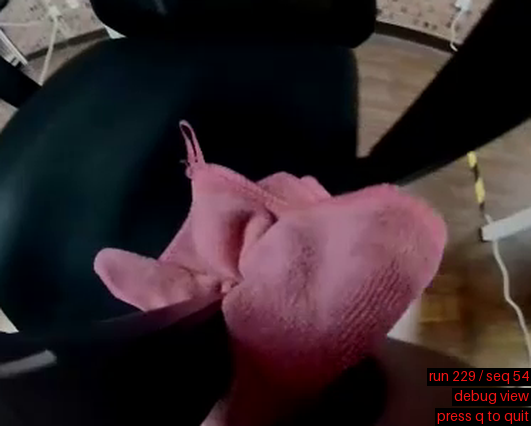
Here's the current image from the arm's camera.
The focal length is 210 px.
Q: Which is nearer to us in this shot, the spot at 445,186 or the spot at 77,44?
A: spot at 445,186
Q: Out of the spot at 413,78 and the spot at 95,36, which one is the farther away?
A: spot at 95,36
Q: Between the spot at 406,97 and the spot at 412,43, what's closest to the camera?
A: spot at 406,97
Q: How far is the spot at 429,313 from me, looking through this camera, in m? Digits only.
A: 0.543
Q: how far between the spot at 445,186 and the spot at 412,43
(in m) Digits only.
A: 1.016
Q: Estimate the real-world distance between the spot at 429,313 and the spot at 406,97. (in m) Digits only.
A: 0.873
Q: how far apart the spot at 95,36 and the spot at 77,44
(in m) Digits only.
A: 0.250
